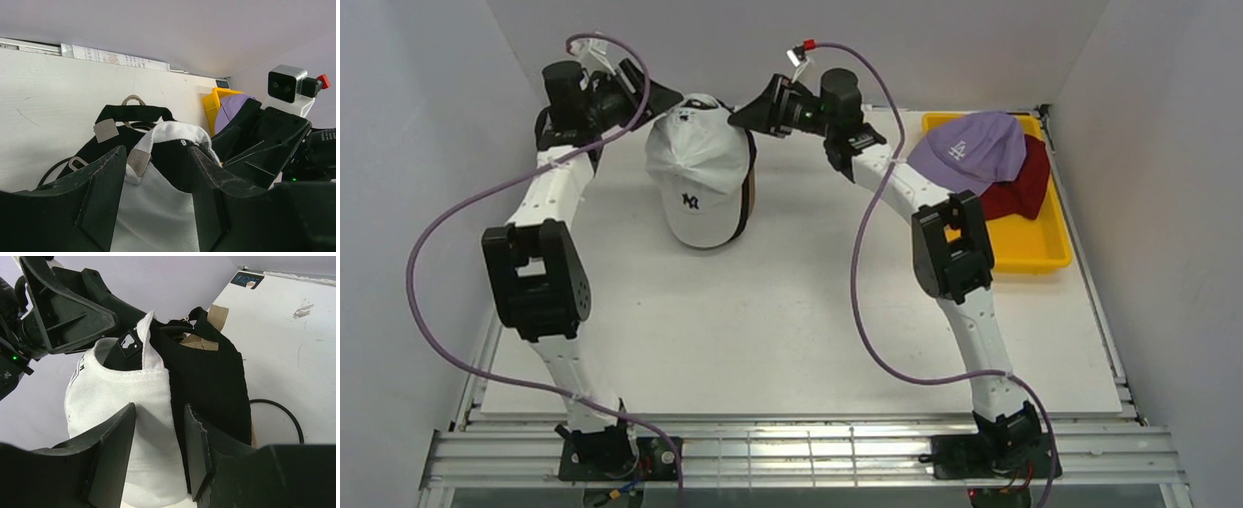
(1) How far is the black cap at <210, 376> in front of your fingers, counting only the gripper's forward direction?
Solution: 21 mm
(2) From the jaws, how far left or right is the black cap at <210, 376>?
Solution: 38 mm to the right
